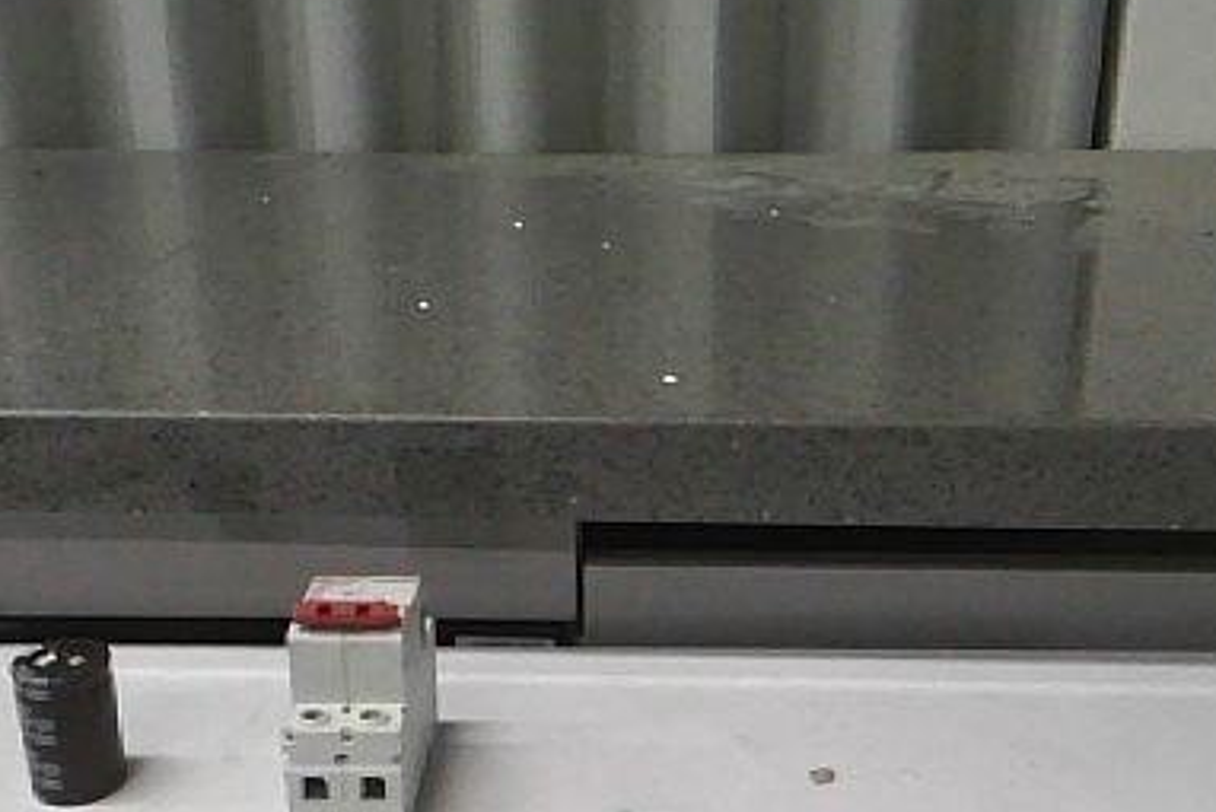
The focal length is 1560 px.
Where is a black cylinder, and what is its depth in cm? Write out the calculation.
Position in the image: (68, 705)
Opposite edges: (57, 640), (82, 804)
Size in pixels = √((82 − 57)² + (804 − 640)²) = 166 px
Actual size ≈ 5.2 cm
Distance from the camera = focal length × actual size ÷ size in pixels = 1560 × 5.2 ÷ 166 = 48.9 cm
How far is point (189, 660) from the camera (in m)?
0.59
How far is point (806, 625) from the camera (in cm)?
59.9
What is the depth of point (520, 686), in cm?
57.3
